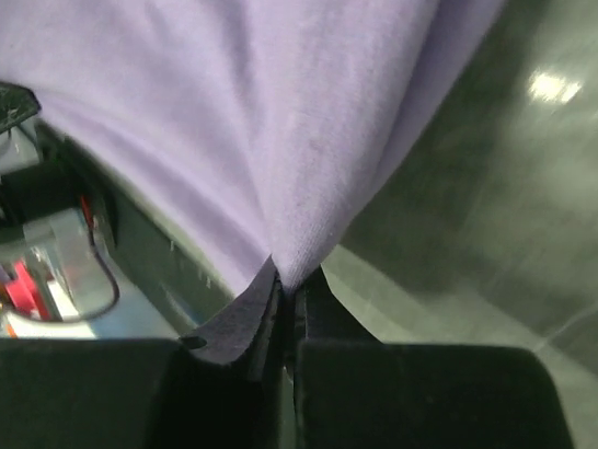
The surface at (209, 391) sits 45 millimeters from the camera.
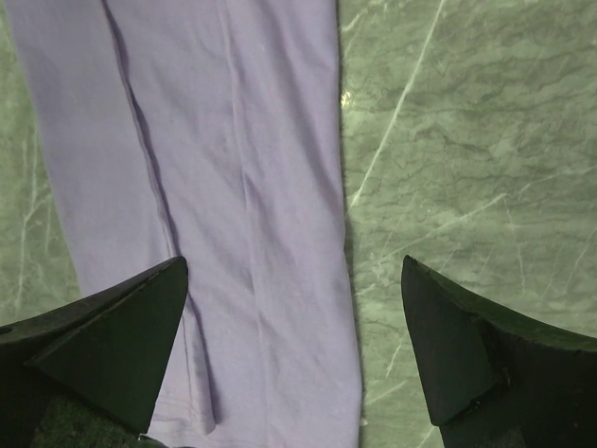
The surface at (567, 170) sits 219 millimeters from the camera.
